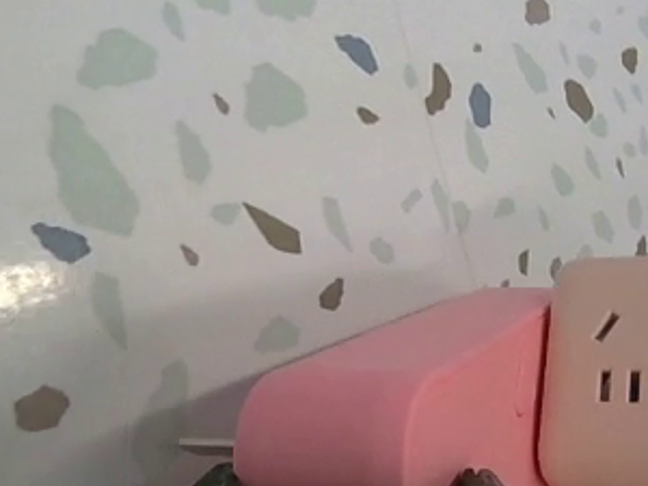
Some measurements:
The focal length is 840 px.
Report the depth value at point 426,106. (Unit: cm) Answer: About 26 centimetres.
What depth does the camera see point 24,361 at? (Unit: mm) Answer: The depth is 153 millimetres.
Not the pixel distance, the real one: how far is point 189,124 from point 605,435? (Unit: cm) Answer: Straight line: 11 centimetres.
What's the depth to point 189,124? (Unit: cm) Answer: Estimated at 19 centimetres.
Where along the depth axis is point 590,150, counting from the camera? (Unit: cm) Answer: Estimated at 33 centimetres.
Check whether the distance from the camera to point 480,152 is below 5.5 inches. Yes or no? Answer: no
